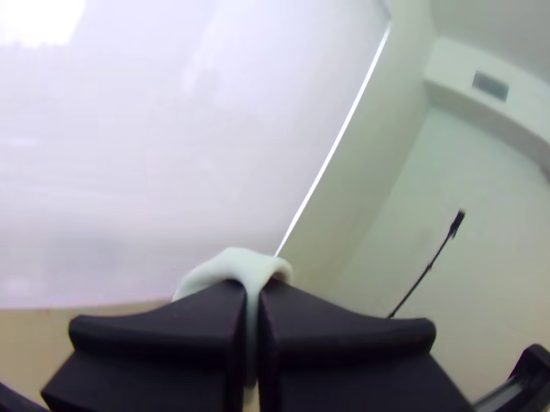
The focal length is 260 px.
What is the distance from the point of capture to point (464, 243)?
1.413 meters

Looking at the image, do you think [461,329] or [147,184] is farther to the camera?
[461,329]

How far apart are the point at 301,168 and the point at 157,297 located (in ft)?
2.215

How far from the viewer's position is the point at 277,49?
622mm

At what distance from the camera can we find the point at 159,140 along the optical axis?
0.543 m

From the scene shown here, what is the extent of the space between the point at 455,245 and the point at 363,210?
2.361 feet

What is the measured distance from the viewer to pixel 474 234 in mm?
1373

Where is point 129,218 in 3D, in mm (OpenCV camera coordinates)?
(-359, 30, 581)

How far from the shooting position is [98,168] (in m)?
0.472

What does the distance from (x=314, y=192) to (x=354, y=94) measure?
0.438 meters

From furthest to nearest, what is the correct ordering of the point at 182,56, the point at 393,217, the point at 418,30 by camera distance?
1. the point at 393,217
2. the point at 418,30
3. the point at 182,56

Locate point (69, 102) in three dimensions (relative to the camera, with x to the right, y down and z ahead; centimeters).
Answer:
(-38.7, -20.4, 36.2)

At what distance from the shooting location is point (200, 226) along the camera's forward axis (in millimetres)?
756

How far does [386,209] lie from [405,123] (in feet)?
2.050

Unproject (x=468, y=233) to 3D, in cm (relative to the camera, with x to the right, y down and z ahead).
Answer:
(129.6, 17.5, 139.9)

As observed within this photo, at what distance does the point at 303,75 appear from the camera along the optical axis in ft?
2.396

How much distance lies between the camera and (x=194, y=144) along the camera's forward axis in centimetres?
61.3

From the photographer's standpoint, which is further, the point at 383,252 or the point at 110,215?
the point at 383,252

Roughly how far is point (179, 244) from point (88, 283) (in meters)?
0.297

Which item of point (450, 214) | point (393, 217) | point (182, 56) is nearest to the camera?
point (182, 56)

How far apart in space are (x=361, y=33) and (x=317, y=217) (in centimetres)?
81.1

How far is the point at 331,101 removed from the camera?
0.876 meters

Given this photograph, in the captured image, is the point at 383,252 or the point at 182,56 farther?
the point at 383,252
